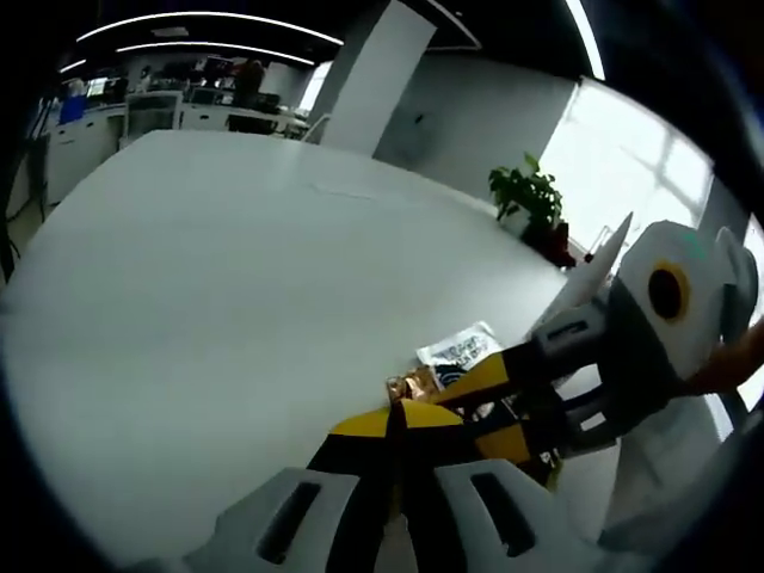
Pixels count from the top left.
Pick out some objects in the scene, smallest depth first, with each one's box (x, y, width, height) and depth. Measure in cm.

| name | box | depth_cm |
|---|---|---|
| white snack packet | [417, 321, 86, 49] | 21.0 |
| green potted plant | [489, 153, 72, 83] | 87.5 |

